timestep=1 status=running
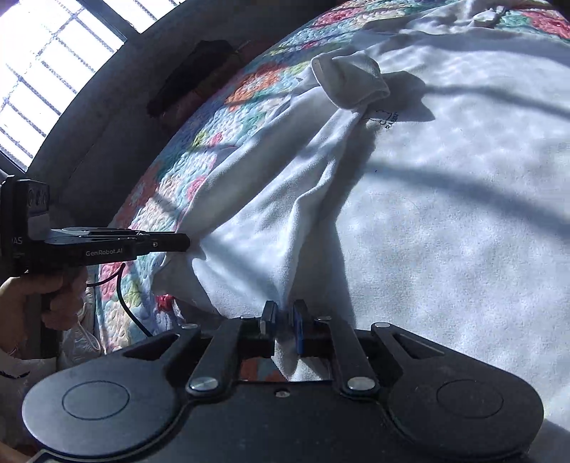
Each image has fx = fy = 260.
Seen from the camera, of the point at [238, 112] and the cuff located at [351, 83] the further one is the point at [238, 112].
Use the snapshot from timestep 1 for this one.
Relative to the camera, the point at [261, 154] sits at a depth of 249 mm.
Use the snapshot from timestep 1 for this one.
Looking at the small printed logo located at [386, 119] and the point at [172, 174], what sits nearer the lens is the small printed logo located at [386, 119].
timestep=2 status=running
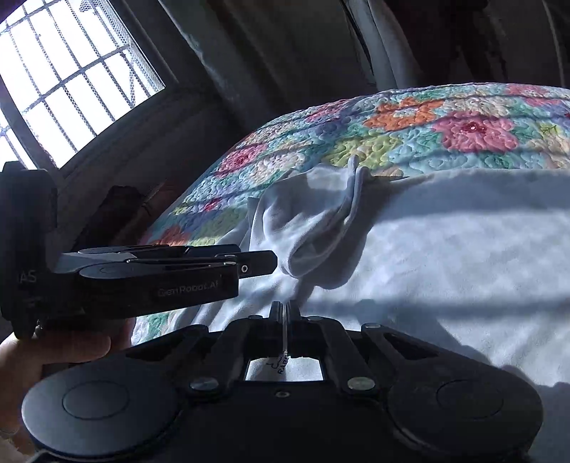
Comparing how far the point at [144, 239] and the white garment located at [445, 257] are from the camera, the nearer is the white garment located at [445, 257].
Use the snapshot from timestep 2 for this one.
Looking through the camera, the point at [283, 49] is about 977 mm away.
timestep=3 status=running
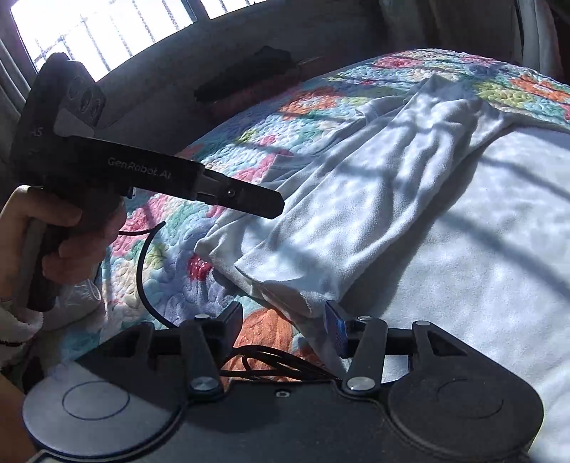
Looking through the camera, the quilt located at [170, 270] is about 344 mm away.
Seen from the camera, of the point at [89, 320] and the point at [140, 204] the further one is the point at [140, 204].
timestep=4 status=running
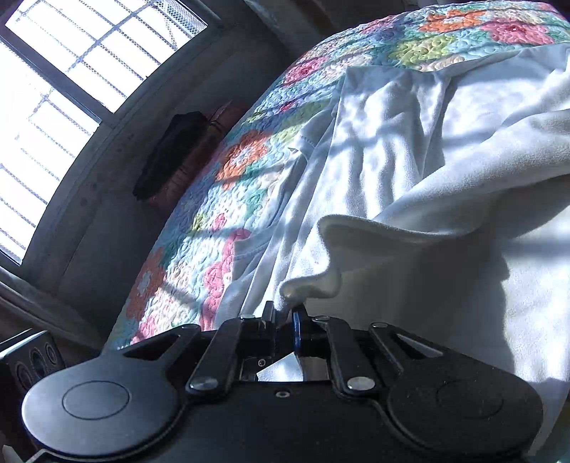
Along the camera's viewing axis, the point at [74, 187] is 738 mm out.
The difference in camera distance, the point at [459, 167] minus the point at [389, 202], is -67 mm.
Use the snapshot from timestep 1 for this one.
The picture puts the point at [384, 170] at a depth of 187 mm.
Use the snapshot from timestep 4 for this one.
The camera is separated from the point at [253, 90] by 1013 mm.
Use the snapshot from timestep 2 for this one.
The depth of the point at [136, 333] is 367 mm.
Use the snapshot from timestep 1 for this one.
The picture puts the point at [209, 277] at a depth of 199 mm.
